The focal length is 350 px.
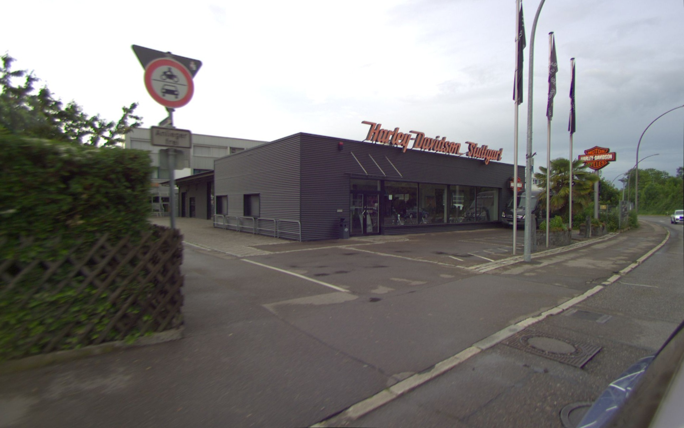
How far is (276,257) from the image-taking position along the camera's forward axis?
10.2 m

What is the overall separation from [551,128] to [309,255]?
34.6 ft

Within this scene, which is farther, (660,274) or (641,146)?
(641,146)

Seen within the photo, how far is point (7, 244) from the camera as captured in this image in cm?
294

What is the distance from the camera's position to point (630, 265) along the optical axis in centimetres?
946

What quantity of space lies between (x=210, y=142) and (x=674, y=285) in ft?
165

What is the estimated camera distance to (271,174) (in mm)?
16648

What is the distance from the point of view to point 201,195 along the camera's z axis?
3515cm

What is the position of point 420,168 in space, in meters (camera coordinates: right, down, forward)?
(4.48, -2.14, 19.02)

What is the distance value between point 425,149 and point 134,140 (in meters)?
40.0

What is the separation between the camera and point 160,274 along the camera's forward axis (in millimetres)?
7345

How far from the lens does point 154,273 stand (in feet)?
24.0

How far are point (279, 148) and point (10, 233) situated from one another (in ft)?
43.7

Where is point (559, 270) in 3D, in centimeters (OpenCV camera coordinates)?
(532, 140, 849)

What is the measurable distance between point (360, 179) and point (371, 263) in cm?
1127

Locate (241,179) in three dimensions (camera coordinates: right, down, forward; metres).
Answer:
(-5.41, -1.62, 19.85)

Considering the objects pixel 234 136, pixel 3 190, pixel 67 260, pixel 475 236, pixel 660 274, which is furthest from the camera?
pixel 234 136

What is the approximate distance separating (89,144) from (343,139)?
1232cm

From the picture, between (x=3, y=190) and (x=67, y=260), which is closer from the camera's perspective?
(x=3, y=190)

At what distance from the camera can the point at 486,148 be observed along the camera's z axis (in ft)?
73.8

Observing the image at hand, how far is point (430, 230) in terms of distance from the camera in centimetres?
1958

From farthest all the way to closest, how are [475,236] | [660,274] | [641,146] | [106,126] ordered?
[641,146] > [475,236] > [106,126] > [660,274]

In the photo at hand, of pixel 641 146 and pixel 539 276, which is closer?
pixel 539 276
